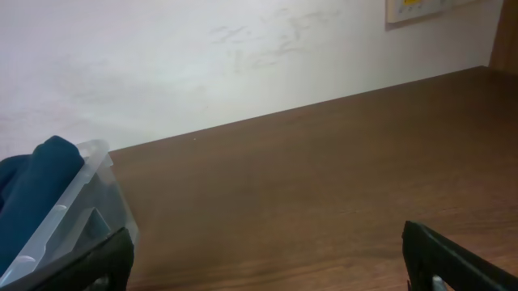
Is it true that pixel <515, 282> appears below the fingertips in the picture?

yes

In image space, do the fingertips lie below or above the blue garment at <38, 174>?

below

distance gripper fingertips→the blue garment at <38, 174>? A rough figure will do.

~9in

